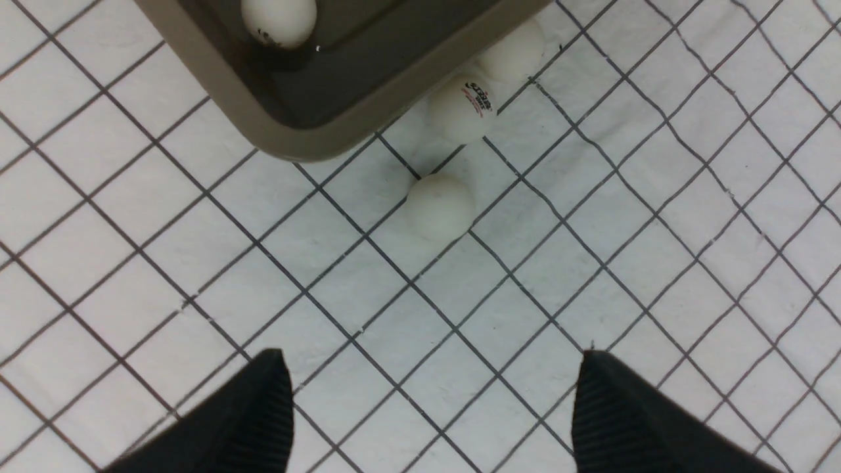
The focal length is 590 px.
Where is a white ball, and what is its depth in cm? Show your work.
Location: (439, 201)
Opposite edges: (407, 197), (473, 219)
Span in pixels = sqrt((473 - 407)^2 + (219 - 197)^2) = 70 px
Real span ≈ 3.9 cm
Depth = focal length * real span / span in pixels = 590 * 3.9 / 70 = 32.9 cm
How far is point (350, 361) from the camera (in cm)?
34.1
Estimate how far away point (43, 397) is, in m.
0.31
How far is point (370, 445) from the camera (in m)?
0.34
